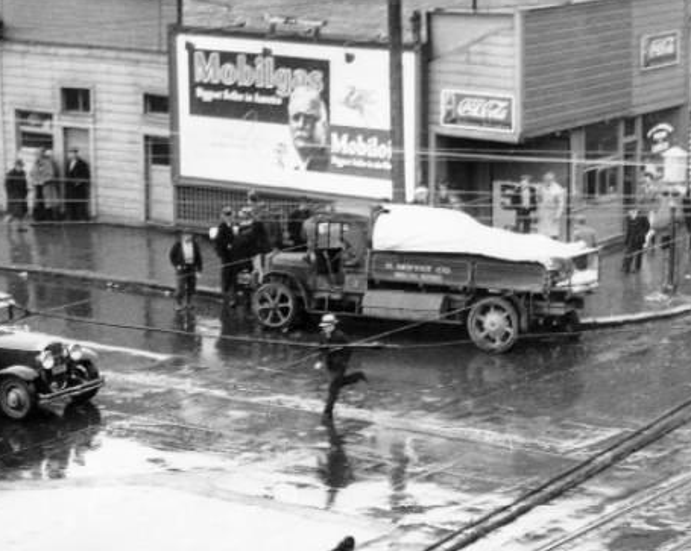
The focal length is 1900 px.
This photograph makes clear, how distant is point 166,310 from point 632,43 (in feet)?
34.3

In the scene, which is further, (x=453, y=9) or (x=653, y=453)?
(x=453, y=9)

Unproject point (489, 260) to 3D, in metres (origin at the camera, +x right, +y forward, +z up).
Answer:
(2.00, 26.25, 0.21)

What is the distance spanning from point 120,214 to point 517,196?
26.1 ft

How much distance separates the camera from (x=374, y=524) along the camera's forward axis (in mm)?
17550

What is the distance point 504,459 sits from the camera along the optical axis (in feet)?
66.4

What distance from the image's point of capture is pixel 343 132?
32649mm

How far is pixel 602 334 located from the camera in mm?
26961

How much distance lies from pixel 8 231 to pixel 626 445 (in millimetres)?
28021

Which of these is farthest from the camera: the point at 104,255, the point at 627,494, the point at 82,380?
the point at 104,255

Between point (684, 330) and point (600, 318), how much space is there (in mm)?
1302

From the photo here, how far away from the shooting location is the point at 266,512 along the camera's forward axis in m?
17.7

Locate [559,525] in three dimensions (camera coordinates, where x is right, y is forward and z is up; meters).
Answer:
(2.02, 17.79, -2.37)

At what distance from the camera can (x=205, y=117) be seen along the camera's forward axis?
3406 centimetres

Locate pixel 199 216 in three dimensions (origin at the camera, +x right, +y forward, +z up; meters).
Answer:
(-2.62, 34.57, 1.07)

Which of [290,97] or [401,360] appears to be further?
[290,97]

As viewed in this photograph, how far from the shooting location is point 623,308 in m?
28.2

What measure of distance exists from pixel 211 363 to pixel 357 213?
17.5 ft

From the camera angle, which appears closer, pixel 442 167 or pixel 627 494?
pixel 627 494

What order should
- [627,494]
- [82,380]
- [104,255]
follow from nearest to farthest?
1. [627,494]
2. [82,380]
3. [104,255]

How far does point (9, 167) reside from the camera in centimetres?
3653

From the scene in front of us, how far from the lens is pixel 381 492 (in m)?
18.6

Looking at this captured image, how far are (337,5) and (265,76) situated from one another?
5029 millimetres
